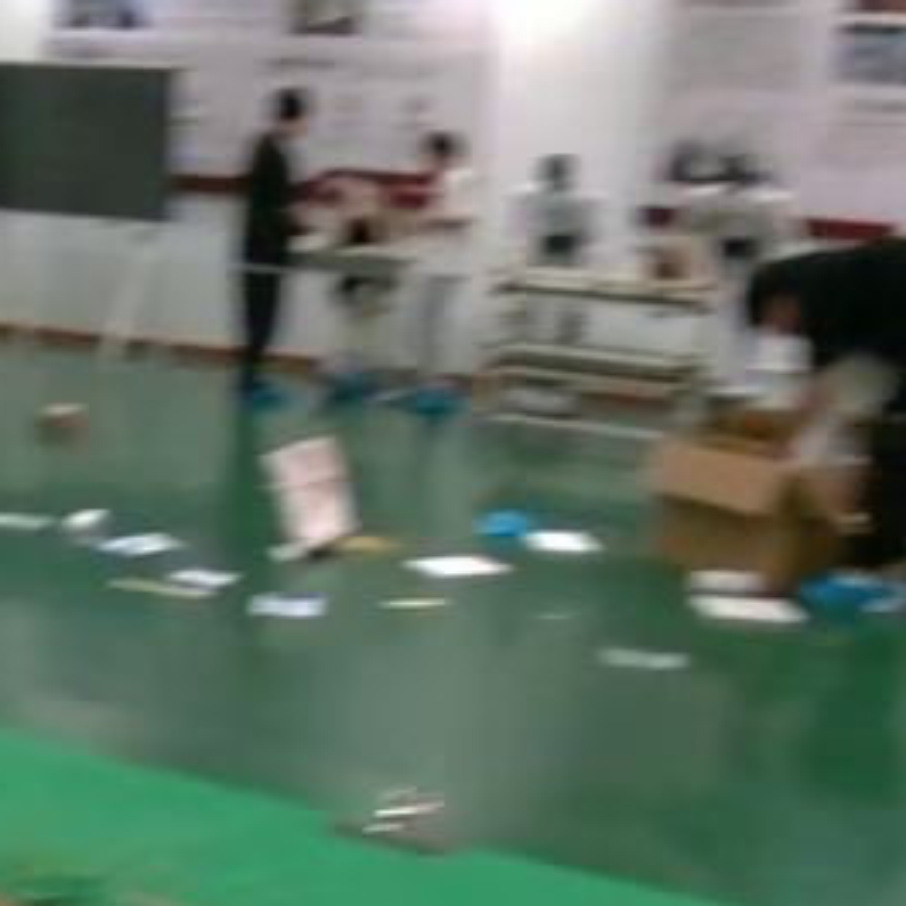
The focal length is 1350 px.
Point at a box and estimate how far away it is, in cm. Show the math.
Pixel: (736, 507)
Endpoints: (646, 485), (841, 538)
Span in the image = sqrt((841 - 646)^2 + (538 - 485)^2) = 202 px
True span: about 62.7 cm
Distance from the camera = focal length * true span / span in the image = 1350 * 62.7 / 202 = 419.0 cm
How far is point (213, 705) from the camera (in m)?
3.094
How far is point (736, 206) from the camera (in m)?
5.555
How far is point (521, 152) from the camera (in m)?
6.416
